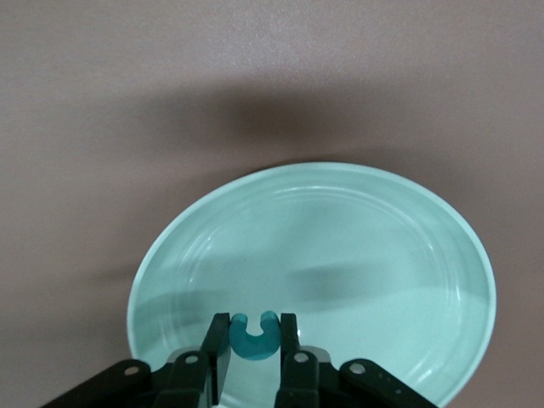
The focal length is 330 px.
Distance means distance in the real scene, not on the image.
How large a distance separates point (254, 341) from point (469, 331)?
0.127 metres

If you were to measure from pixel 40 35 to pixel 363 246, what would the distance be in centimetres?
18.6

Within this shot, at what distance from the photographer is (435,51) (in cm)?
15.4

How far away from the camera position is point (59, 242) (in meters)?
0.181

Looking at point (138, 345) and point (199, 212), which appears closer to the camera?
point (199, 212)

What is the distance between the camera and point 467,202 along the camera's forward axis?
0.182 metres

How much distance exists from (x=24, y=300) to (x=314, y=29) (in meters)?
0.219

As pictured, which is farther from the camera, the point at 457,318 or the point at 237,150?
the point at 457,318

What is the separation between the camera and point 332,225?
177mm

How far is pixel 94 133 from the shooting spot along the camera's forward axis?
161 mm

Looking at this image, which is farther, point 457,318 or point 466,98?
point 457,318

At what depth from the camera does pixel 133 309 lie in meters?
0.166

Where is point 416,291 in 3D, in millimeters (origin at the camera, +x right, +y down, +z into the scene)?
(84, 49, 193)

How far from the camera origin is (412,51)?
0.154 meters

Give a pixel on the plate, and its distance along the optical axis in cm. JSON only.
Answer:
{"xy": [365, 246], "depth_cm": 18.2}

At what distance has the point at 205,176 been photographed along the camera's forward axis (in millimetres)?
171

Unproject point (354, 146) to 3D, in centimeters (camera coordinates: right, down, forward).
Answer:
(4.1, -3.1, 16.8)

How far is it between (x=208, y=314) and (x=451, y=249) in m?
0.139
